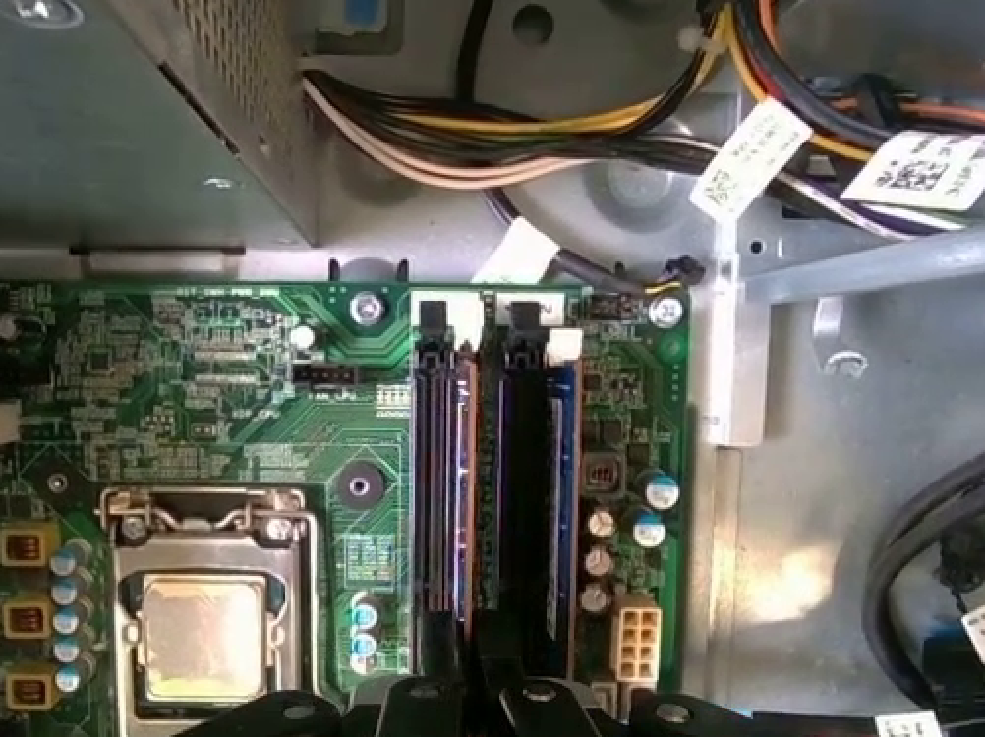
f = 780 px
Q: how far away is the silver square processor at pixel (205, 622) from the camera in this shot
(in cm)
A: It's about 19.1 centimetres away.
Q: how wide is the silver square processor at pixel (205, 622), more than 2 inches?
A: nope
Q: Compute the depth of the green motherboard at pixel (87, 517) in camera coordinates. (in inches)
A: I'd estimate 7.6 inches.
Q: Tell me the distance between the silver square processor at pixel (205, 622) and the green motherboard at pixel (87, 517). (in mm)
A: Straight line: 39 millimetres.
